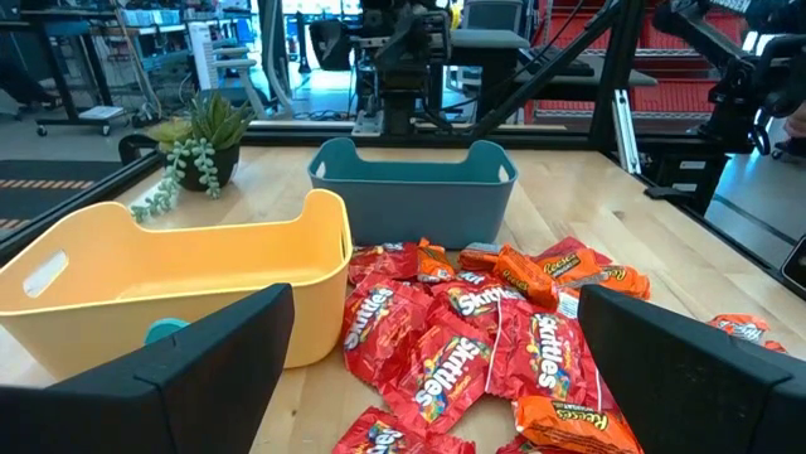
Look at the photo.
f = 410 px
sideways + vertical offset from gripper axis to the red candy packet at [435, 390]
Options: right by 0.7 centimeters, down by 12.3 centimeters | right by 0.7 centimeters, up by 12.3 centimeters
right by 0.7 centimeters, down by 12.3 centimeters
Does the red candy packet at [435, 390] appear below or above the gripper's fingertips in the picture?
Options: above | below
below
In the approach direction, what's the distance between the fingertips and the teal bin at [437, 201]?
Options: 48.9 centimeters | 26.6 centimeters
26.6 centimeters
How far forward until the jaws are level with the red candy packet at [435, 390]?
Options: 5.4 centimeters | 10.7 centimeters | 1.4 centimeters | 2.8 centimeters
10.7 centimeters
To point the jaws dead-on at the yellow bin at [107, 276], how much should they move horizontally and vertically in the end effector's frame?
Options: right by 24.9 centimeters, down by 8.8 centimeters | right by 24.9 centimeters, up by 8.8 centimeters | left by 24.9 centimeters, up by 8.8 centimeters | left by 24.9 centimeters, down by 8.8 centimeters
left by 24.9 centimeters, down by 8.8 centimeters
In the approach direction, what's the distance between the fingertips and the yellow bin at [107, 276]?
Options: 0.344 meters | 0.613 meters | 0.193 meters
0.193 meters
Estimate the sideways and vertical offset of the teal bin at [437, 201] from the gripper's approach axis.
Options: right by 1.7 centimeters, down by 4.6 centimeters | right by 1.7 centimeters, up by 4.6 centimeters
right by 1.7 centimeters, down by 4.6 centimeters
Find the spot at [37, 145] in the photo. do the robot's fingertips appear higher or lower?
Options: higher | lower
lower
